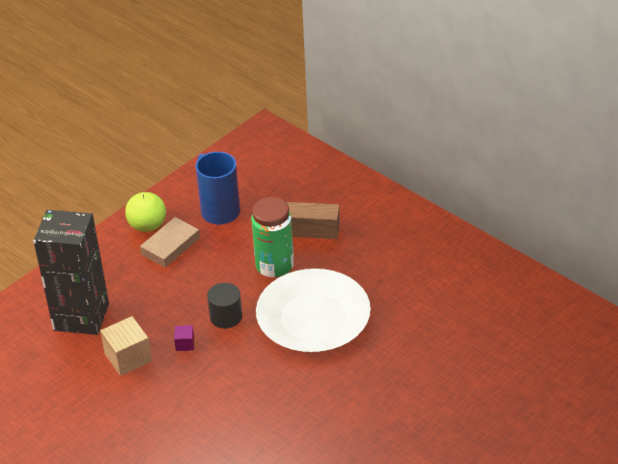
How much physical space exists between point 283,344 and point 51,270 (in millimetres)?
373

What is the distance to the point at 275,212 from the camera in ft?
7.825

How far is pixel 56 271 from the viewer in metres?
2.293

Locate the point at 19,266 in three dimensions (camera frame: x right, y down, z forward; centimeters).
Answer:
(-72.3, 8.6, 375.1)

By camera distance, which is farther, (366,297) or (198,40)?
(198,40)

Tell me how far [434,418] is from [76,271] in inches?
22.99

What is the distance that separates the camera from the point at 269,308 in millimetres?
2393

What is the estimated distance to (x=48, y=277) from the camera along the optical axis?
90.80 inches

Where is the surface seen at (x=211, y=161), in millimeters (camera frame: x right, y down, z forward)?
(-165, -119, 2545)

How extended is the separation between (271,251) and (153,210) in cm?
23.4

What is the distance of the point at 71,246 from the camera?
7.385ft

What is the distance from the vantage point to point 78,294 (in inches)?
91.40

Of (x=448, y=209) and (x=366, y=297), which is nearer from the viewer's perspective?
(x=366, y=297)

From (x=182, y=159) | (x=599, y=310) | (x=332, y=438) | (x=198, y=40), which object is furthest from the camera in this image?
(x=198, y=40)

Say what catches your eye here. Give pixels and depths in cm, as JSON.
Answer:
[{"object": "cube", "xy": [183, 337], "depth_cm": 233.2}, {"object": "box", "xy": [71, 272], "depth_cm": 228.9}]

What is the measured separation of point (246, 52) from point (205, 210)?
6.170 feet

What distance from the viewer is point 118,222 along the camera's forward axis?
2.571m

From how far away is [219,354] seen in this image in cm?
234.3
